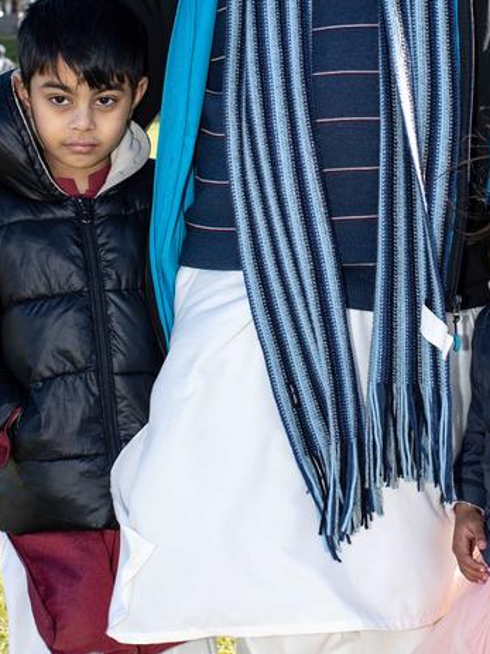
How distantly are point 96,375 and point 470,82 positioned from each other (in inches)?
34.3

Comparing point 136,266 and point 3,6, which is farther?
point 3,6

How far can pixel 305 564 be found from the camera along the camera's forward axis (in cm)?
256

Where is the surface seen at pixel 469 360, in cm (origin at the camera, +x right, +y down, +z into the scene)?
(43, 6, 269)

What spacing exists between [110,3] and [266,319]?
2.25 feet

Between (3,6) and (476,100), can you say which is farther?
(3,6)

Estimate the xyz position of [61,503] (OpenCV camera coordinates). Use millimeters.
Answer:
(-330, 319, 2618)

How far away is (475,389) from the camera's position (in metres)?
2.62

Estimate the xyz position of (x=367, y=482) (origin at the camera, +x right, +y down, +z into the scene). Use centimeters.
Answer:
(22, 28, 256)

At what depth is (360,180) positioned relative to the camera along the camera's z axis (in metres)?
2.61

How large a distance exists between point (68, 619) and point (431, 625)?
0.66m

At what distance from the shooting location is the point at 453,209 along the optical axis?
2575 mm

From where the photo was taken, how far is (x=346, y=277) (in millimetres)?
2636

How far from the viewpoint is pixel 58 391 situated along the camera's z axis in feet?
8.57

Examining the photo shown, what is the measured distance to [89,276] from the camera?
2.62 m

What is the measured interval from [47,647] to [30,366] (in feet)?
1.68

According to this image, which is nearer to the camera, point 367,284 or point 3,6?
point 367,284

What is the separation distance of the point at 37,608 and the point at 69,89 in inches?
36.9

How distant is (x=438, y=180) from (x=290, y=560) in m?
0.73

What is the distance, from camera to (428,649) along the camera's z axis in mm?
2601

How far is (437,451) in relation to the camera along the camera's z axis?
258 centimetres
